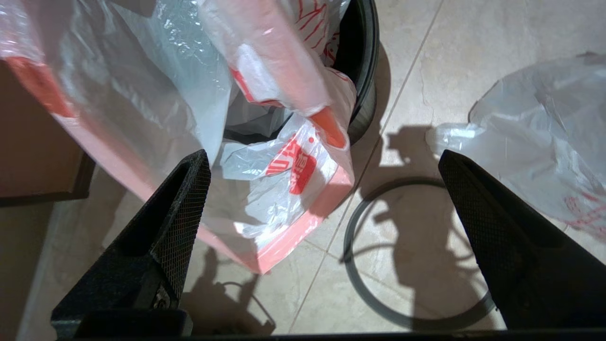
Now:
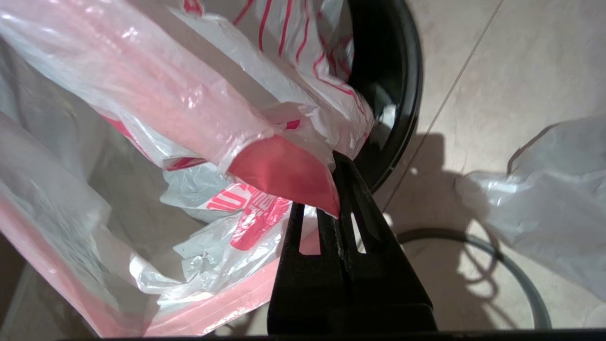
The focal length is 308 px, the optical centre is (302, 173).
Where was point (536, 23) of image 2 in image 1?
out of view
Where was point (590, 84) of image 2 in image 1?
[530, 41]
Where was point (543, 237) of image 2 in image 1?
[493, 167]
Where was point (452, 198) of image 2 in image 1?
[424, 149]
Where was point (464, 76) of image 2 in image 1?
[427, 42]
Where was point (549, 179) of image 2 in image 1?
[496, 120]
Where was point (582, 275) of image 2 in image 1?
[519, 190]
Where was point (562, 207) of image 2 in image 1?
[505, 140]
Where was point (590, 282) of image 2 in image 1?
[525, 193]
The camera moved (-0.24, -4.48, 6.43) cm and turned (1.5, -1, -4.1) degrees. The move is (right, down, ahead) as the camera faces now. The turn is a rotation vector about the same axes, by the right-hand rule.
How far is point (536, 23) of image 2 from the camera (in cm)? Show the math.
Match in image 1: out of view, so can't triangulate
Depth ~ 38.4 cm
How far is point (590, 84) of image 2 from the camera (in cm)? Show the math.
Match in image 1: (530, 41)
Lens distortion: small
With the camera's turn undone = (530, 41) rotated by (-1.5, 1, 4.1) degrees = (545, 66)
Shift in x = 545 - 590 = -45 px
Pixels from centre = 545 - 302 = 243 px
Depth = (focal length * move right - pixels from centre * move ahead) / shift = (308 * (-0.24) - 243 * 6.43) / (-45) = (-73.92 - 1562.49) / (-45) = -1636.41 / (-45) = 36.4 cm
